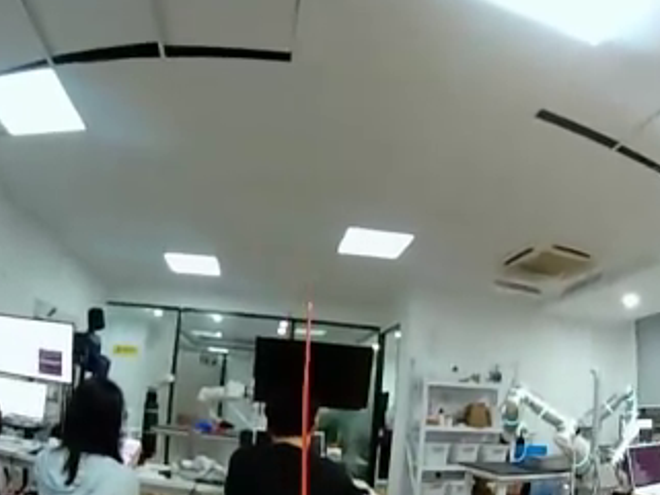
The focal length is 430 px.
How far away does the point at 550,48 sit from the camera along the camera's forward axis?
160.6 cm

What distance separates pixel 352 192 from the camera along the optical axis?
3.111 meters

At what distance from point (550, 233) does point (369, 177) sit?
163.7 cm

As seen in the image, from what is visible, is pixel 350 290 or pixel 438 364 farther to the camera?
pixel 350 290

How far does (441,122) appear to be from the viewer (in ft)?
7.424

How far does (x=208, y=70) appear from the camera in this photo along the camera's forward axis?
6.443ft

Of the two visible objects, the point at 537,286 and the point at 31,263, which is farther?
the point at 537,286

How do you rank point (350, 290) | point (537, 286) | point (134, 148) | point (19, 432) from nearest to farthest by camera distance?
point (19, 432) → point (134, 148) → point (537, 286) → point (350, 290)

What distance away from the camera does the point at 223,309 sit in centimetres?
504.6

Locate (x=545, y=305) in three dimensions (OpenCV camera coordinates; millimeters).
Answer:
(2605, 575, 4747)

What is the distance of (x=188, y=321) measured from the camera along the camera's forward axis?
5.010 metres

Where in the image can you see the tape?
(305,422)

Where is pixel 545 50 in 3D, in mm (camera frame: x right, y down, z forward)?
(946, -931, 1625)

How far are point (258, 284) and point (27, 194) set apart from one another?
9.710 ft

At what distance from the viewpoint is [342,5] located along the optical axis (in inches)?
62.16

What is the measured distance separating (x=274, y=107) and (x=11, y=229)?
2.729 m

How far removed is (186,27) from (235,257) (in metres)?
3.112

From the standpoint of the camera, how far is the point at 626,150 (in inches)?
83.23
